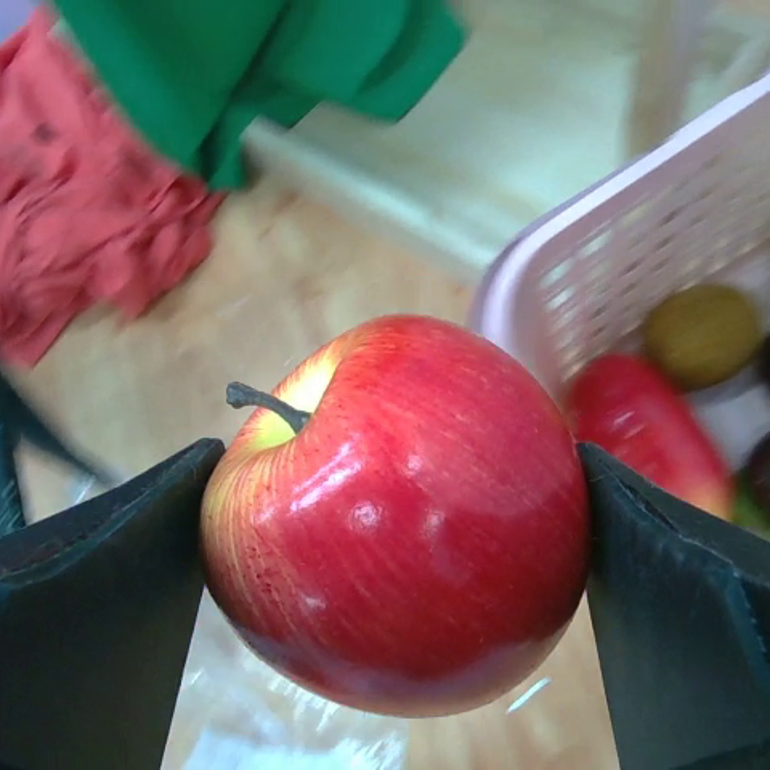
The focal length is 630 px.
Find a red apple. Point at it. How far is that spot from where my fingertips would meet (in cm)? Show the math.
Where the fingertips would meet: at (399, 463), depth ≈ 14.9 cm
Red apple: at (397, 544), depth ≈ 9.8 cm
Forward = object depth − fingertip depth = 9.8 − 14.9 = -5.1 cm
Right of the fingertips ≈ 0.2 cm
Down from the fingertips ≈ 0.6 cm
Distance = √(forward² + right² + down²) = √((-5.1)² + 0.2² + 0.6²) = 5.1 cm
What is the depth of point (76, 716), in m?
0.085
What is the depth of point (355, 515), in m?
0.098
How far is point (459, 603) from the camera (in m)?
0.099
